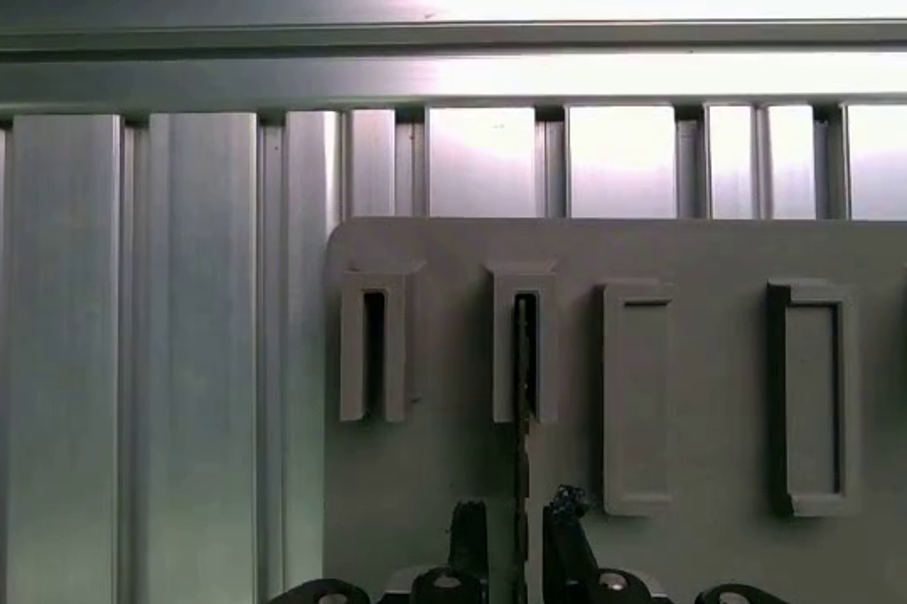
Question: What's the biggest dimension of the grey holder block near (810, 312) (inches)?
Answer: 2.3

Question: From the camera, how far is the grey holder block near (810, 312) (inches)?
Answer: 6.7

